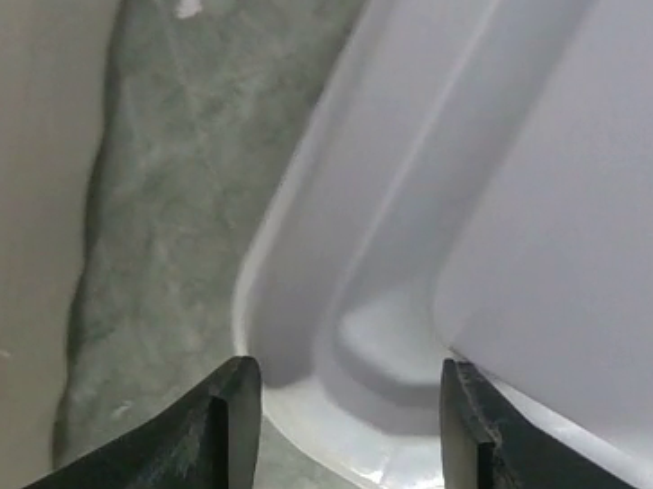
Point (108, 293) has a depth from the camera of 18.1 centimetres.
Point (263, 338) appears at a camera distance of 16.1 centimetres.
The real-world distance between point (285, 369) and point (103, 124) is approximately 6.4 centimetres.
The distance from the camera to point (330, 480) is 17.8 centimetres.
The z-distance from the camera to point (459, 220) is 15.1 centimetres.
As for point (547, 223) and point (103, 124), the farther away is point (103, 124).
The 3D distance between point (547, 223) and point (459, 220) comes to 1.7 centimetres.
